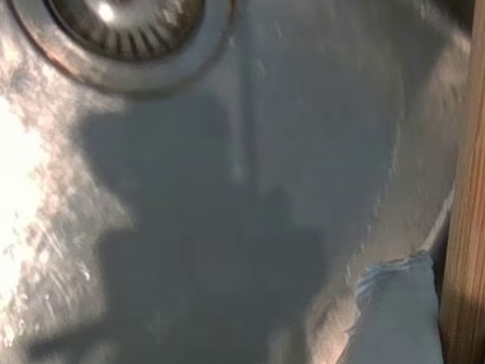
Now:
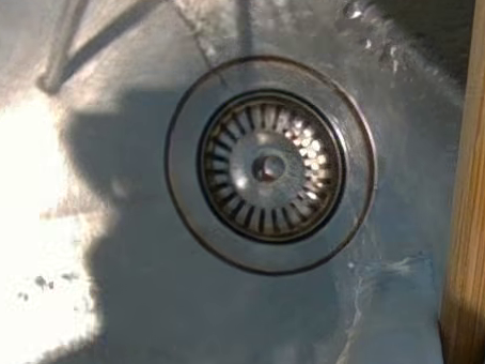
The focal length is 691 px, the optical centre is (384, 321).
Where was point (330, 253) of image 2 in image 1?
[199, 72]
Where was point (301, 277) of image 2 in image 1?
[164, 104]
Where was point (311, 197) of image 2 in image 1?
[169, 15]
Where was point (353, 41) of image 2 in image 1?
out of view
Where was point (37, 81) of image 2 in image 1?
out of view
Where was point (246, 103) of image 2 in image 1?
out of view
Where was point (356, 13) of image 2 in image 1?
out of view
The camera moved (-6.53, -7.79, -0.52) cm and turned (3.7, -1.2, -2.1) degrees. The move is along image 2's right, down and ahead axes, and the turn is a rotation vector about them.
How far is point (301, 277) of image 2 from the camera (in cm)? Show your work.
Match in image 1: (164, 104)
Lens distortion: small
Without the rotation = (164, 104) rotated by (-3.7, 1.2, 2.1) degrees = (191, 146)
Shift in y = 146 - 277 = -131 px
Pixels from centre = 146 - 321 = -175 px
Depth = (focal length * move down - pixels from centre * move ahead) / shift = (691 * (-7.79) - (-175) * (-0.52)) / (-131) = (-5382.89 - 91) / (-131) = -5473.89 / (-131) = 41.8 cm
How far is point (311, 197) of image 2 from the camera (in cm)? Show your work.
Match in image 1: (169, 15)
Lens distortion: small
Without the rotation = (169, 15) rotated by (-3.7, 1.2, 2.1) degrees = (200, 62)
Shift in y = 62 - 197 = -135 px
Pixels from centre = 62 - 321 = -259 px
Depth = (focal length * move down - pixels from centre * move ahead) / shift = (691 * (-7.79) - (-259) * (-0.52)) / (-135) = (-5382.89 - 134.68) / (-135) = -5517.57 / (-135) = 40.9 cm
